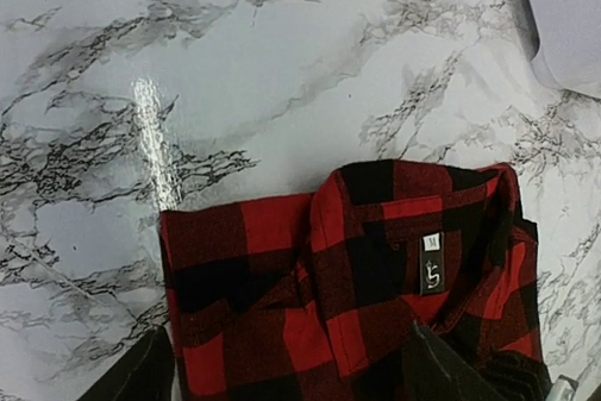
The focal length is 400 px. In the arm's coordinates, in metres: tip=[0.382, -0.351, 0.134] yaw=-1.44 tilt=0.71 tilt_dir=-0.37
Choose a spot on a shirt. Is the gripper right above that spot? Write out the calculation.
Shirt: pixel (349, 301)
Where the gripper would land: (211, 287)
Error right in the picture ≈ 0.067 m
Error up in the picture ≈ -0.011 m
Picture right, in the arm's axes = (cos(yaw), sin(yaw)) = (cos(-1.44), sin(-1.44)) = (0.130, -0.991)
Picture up, in the arm's axes = (-sin(yaw), cos(yaw)) = (0.991, 0.130)
Move = error right × picture right + error up × picture up = 0.067 × (0.130, -0.991) + (-0.011) × (0.991, 0.130) = (-0.002, -0.068) m
Goal = tip + move = (0.382, -0.351) + (-0.002, -0.068) = (0.380, -0.419) m
Distance to move = √((-0.002)² + (-0.068)²) = 0.068 m
Lined up (within 0.02 m)? 0.068 ≥ 0.02, so no
